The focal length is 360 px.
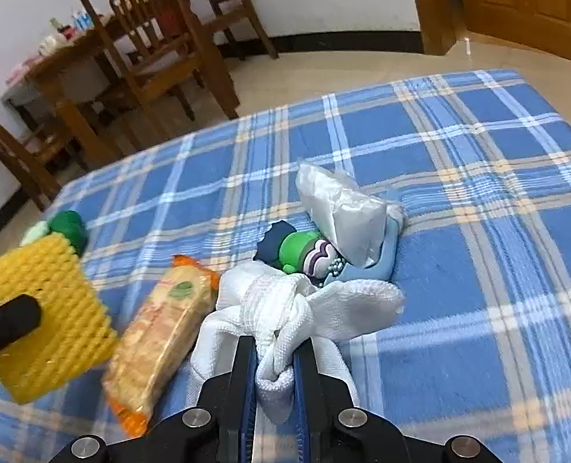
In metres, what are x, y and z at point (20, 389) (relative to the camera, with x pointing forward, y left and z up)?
(0.127, 0.127, -0.073)

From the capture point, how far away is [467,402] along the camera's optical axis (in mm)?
123

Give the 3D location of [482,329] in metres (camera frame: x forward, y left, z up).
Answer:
(0.142, -0.089, -0.043)

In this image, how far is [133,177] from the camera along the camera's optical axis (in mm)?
363

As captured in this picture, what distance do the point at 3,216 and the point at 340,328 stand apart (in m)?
2.80

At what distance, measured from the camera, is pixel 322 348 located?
10.5 centimetres

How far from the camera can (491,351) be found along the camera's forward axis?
0.13 meters

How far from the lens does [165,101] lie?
7.280 feet

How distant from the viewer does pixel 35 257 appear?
161 millimetres

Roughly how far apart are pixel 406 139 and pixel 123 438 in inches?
10.58

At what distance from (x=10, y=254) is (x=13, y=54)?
102.80 inches

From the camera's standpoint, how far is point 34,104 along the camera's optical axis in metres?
1.91

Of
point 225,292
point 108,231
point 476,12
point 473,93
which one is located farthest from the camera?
point 476,12

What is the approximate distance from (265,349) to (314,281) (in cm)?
8.0

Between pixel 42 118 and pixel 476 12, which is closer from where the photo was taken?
pixel 476 12

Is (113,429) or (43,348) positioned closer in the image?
(43,348)

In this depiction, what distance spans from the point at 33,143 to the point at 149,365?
6.473ft

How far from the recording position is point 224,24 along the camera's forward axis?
1.80 m

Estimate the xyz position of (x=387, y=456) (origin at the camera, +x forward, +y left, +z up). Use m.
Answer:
(0.060, -0.020, -0.044)

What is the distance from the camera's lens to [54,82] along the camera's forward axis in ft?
3.51

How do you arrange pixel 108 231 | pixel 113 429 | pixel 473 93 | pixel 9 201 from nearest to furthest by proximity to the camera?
pixel 113 429, pixel 473 93, pixel 108 231, pixel 9 201

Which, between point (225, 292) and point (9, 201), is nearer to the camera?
point (225, 292)

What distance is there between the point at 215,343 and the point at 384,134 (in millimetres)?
207
